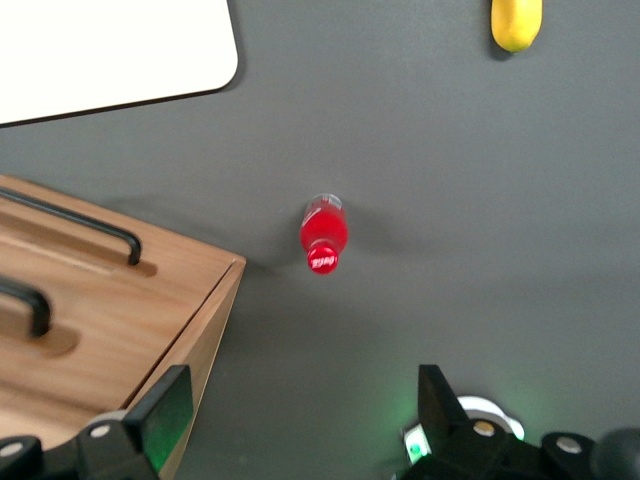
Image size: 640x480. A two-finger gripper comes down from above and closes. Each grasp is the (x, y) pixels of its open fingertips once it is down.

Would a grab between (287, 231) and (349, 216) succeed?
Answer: No

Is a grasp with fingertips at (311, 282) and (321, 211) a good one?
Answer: Yes

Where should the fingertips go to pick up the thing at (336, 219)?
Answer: [[291, 250], [353, 239]]

